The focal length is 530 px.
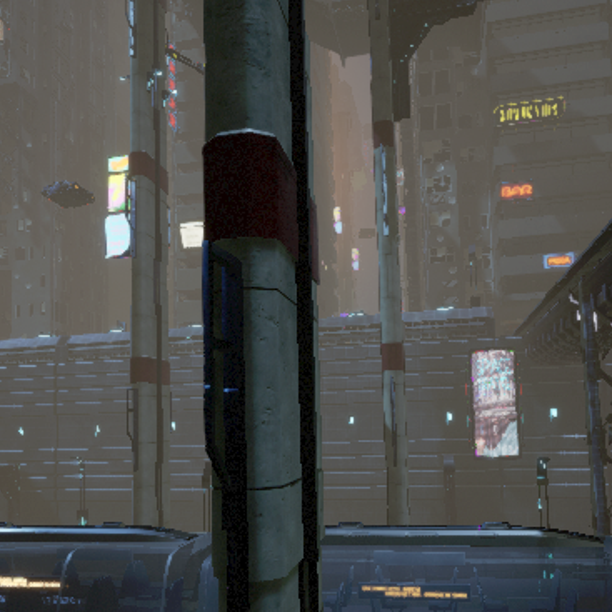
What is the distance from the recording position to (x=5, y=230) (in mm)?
61187

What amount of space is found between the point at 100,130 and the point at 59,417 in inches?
1718

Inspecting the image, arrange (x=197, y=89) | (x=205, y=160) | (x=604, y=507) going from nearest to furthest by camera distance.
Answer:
(x=205, y=160)
(x=604, y=507)
(x=197, y=89)

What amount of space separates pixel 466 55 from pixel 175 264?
3300 centimetres

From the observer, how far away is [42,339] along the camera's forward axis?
4055cm

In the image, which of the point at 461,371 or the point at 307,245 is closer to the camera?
the point at 307,245

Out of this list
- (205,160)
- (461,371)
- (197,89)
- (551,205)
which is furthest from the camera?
(197,89)

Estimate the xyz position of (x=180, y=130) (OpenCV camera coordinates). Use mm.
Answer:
(-11511, -15866, 53955)

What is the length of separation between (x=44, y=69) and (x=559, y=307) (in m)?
61.0

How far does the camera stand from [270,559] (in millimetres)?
4965

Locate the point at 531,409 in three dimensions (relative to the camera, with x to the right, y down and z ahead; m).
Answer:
(13.51, 6.27, 30.55)

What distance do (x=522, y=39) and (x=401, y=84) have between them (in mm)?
27896

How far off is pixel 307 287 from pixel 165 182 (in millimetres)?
21785

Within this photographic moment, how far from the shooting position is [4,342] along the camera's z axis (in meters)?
41.2

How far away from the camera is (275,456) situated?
5213mm

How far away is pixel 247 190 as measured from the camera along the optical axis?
5708 mm

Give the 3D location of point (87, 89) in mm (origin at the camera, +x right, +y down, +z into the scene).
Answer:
(-25150, -24471, 68492)

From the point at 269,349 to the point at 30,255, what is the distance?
60468mm

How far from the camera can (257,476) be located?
5.10m

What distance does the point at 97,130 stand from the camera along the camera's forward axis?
69589mm

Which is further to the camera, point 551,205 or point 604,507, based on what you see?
point 551,205

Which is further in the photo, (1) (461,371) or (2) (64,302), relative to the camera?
(2) (64,302)

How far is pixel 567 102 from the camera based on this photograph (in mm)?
43442
